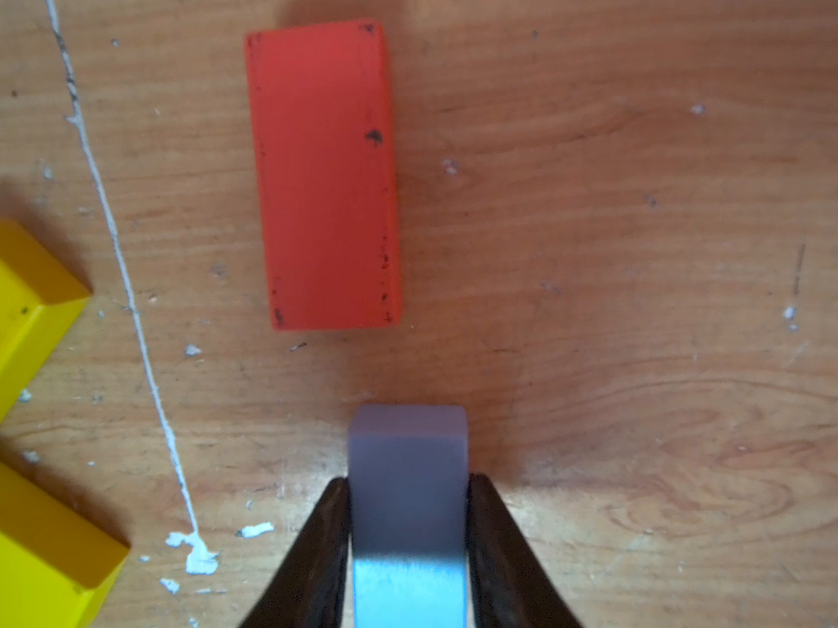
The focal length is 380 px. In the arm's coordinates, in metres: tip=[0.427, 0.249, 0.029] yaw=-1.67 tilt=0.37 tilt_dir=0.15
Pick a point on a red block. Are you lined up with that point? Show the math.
Red block: at (326, 173)
Where the gripper would land: (412, 497)
Gap right in the image ≈ -0.019 m
Gap up in the image ≈ 0.073 m
Image right, in the arm's axes = (cos(yaw), sin(yaw)) = (cos(-1.67), sin(-1.67)) = (-0.099, -0.995)
Image up, in the arm's axes = (-sin(yaw), cos(yaw)) = (0.995, -0.099)
Move = gap right × image right + gap up × image up = -0.019 × (-0.099, -0.995) + 0.073 × (0.995, -0.099) = (0.075, 0.012) m
Target = tip + move = (0.427, 0.249) + (0.075, 0.012) = (0.502, 0.261) m
Length of the move = √(0.075² + 0.012²) = 0.076 m
Lined up (within 0.02 m)? 0.076 ≥ 0.02, so no
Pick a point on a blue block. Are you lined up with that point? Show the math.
Blue block: at (407, 437)
Where the gripper would land: (412, 497)
Gap right in the image ≈ -0.001 m
Gap up in the image ≈ 0.017 m
Image right, in the arm's axes = (cos(yaw), sin(yaw)) = (cos(-1.67), sin(-1.67)) = (-0.099, -0.995)
Image up, in the arm's axes = (-sin(yaw), cos(yaw)) = (0.995, -0.099)
Move = gap right × image right + gap up × image up = -0.001 × (-0.099, -0.995) + 0.017 × (0.995, -0.099) = (0.017, -0.001) m
Target = tip + move = (0.427, 0.249) + (0.017, -0.001) = (0.444, 0.248) m
Length of the move = √(0.017² + (-0.001)²) = 0.017 m
Lined up (within 0.02 m)? 0.017 < 0.02, so yes
